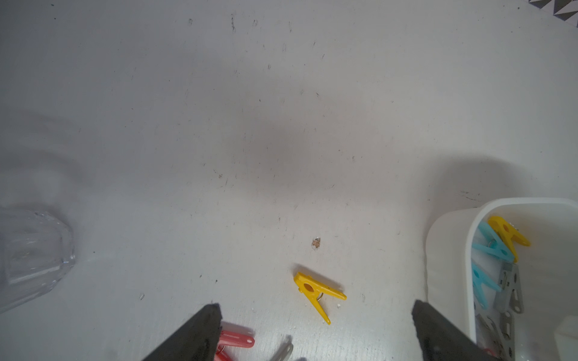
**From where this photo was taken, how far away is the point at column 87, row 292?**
Its depth is about 17.5 centimetres.

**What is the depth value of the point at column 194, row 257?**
It's roughly 19.2 centimetres from the lens.

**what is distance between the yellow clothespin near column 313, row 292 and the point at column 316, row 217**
I get 6.9 centimetres.

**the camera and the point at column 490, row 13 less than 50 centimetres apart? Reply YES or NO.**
YES

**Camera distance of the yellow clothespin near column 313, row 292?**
That's 20.0 centimetres.

